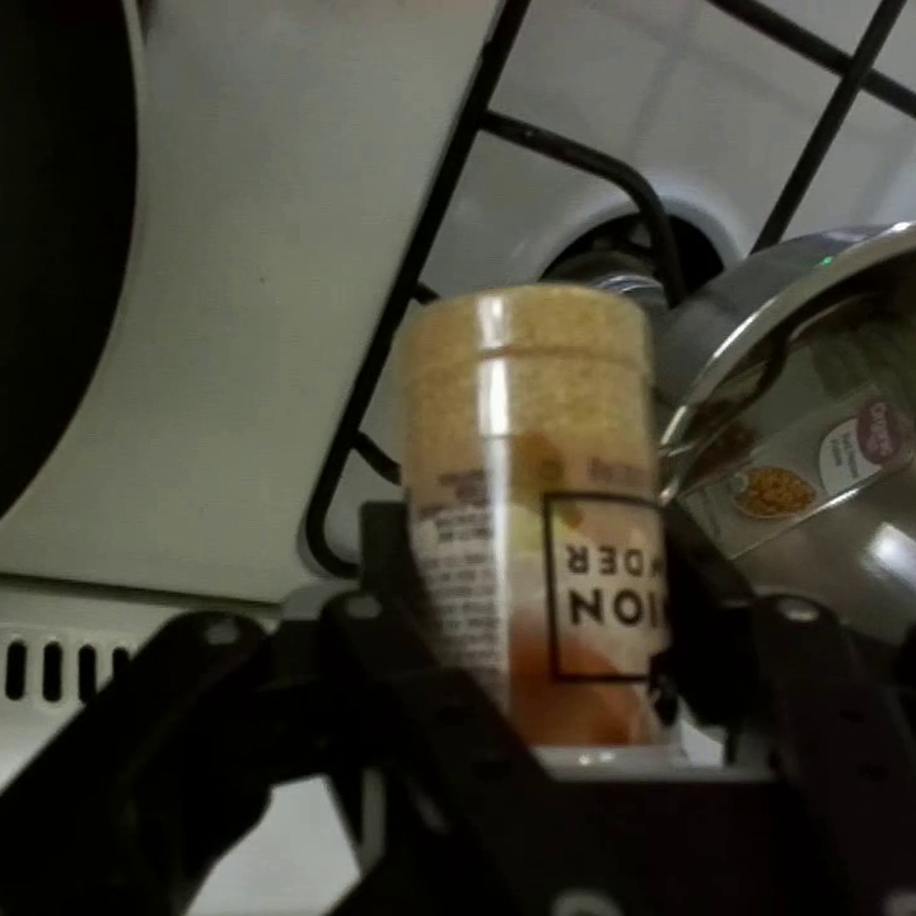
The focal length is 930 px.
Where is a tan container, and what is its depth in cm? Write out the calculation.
Pixel: (529, 462)
Opposite edges: (518, 287), (549, 744)
Size in the image = √((549 - 518)² + (744 - 287)²) = 458 px
True size ≈ 6.9 cm
Depth = focal length × true size / size in the image = 930 × 6.9 / 458 = 14.0 cm
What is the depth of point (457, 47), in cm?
28.2
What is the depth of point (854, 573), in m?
0.331
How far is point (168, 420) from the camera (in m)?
0.307
